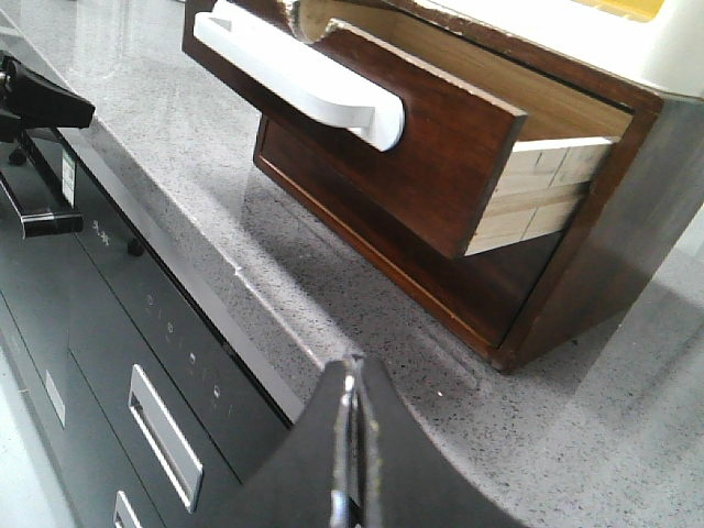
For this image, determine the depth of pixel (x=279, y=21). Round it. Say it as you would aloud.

Thirty-five centimetres.

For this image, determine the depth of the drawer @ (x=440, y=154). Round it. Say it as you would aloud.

Twenty-seven centimetres.

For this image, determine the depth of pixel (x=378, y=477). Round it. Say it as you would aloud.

Seven centimetres.

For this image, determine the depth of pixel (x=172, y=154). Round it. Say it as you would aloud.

Fifty-five centimetres.

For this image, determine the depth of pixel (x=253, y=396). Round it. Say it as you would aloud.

Forty centimetres.

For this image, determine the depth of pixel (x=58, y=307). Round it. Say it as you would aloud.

Seventy-nine centimetres.

